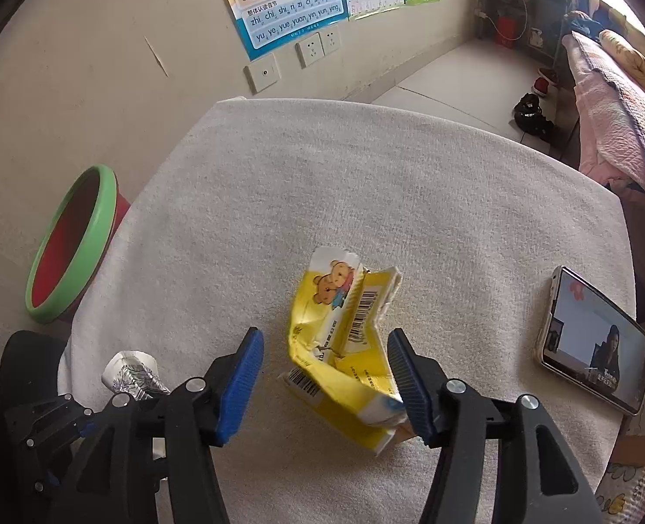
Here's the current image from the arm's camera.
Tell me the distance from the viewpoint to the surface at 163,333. 18.1 cm
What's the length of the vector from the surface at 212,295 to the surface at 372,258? 11.9 cm
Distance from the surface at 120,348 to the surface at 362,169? 26.5 cm
